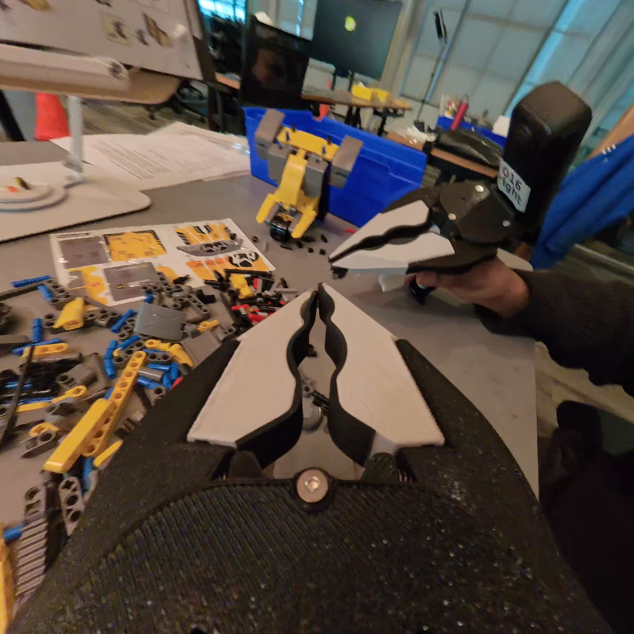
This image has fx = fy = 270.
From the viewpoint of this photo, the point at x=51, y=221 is 283 mm away.
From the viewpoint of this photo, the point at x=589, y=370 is 321 mm away.
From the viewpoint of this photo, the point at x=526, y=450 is 216 mm away.
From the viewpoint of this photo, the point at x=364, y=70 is 4729 mm away.
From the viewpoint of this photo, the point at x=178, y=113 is 3346 mm away.
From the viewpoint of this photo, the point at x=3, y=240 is 249 mm away.
